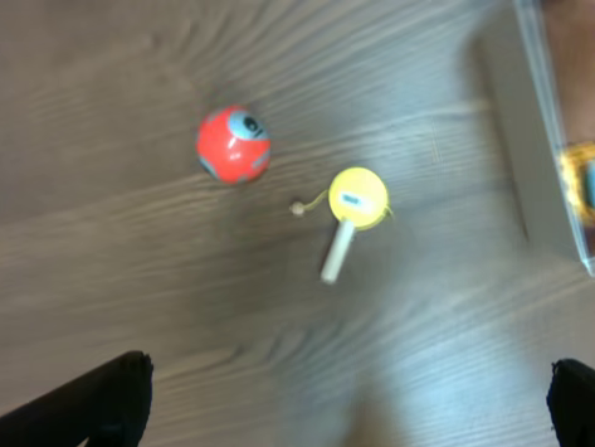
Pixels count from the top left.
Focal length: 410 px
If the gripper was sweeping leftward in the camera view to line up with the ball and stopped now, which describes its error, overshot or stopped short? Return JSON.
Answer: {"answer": "stopped short"}
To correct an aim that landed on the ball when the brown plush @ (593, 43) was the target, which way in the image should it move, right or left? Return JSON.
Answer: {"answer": "right"}
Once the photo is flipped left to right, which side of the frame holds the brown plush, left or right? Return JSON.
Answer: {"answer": "left"}
